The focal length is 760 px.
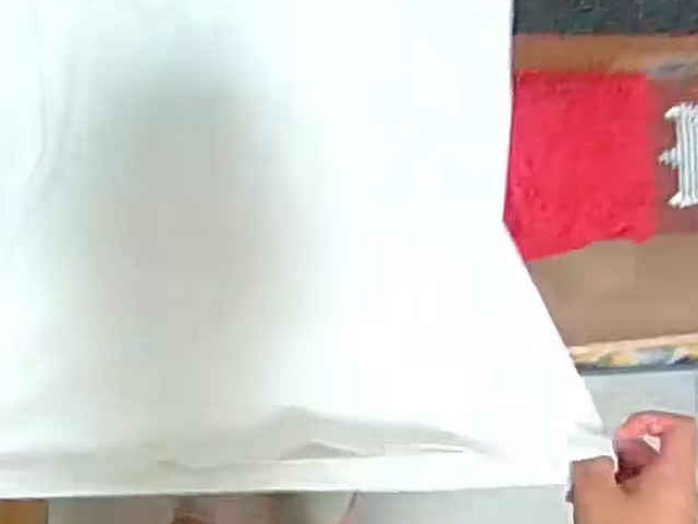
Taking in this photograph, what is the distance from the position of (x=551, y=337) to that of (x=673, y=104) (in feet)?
0.97

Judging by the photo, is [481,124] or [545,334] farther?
[481,124]

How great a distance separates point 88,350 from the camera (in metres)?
0.53

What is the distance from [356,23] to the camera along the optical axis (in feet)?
2.05

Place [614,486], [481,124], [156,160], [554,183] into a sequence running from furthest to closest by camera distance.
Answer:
[554,183] → [481,124] → [156,160] → [614,486]

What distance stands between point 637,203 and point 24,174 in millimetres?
513

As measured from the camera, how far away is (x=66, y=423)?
0.51m

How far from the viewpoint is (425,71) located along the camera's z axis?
0.62 meters

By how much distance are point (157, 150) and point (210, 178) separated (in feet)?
0.15

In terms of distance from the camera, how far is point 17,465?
494 mm

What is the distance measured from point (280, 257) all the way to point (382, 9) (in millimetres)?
217

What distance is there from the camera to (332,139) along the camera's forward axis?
0.62 m

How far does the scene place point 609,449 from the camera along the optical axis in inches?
19.96

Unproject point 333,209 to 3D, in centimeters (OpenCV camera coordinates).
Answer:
(-1.5, -4.2, 61.2)

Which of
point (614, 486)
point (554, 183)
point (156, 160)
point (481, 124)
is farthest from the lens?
point (554, 183)

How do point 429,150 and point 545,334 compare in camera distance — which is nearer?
point 545,334

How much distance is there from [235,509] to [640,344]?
562mm

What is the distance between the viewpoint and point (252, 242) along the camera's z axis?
1.932 ft

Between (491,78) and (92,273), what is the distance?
0.34m

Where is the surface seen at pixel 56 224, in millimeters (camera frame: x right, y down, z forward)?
(-214, -27, 529)

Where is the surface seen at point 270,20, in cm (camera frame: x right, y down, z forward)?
(-6.5, -19.4, 61.0)

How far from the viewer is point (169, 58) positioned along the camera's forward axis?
1.881 ft
